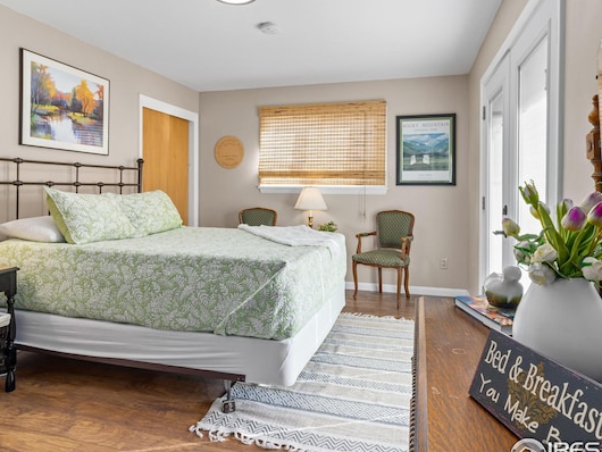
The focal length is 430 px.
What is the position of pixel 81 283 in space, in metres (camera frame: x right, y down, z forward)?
(-1.32, 0.34, 2.55)

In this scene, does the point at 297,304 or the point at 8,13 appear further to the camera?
the point at 8,13

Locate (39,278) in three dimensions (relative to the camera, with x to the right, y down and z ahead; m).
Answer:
(-1.62, 0.33, 2.63)

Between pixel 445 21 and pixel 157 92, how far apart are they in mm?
3099

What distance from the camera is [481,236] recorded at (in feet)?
13.0

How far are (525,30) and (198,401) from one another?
2738 millimetres

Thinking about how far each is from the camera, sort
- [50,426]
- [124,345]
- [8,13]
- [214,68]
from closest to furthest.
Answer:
[50,426], [124,345], [8,13], [214,68]

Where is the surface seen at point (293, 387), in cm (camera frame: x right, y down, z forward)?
(-5, 96, 260)

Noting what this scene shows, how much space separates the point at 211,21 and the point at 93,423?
2801 mm

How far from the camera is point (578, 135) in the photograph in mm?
1578

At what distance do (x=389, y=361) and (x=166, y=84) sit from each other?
387cm

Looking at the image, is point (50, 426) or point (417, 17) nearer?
point (50, 426)

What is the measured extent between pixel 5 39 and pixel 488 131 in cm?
379

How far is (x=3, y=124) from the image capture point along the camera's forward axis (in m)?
3.01

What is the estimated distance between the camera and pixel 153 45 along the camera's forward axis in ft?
12.5

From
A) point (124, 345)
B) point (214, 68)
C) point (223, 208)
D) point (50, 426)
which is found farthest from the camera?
point (223, 208)

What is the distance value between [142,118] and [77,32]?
123 centimetres

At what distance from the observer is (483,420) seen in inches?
30.3

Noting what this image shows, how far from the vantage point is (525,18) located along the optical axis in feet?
7.49

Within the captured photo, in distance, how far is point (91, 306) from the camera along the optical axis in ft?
8.32

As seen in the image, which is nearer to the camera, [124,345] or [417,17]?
[124,345]

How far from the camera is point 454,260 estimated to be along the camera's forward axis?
503 centimetres

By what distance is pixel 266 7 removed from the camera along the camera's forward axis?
3.01 meters
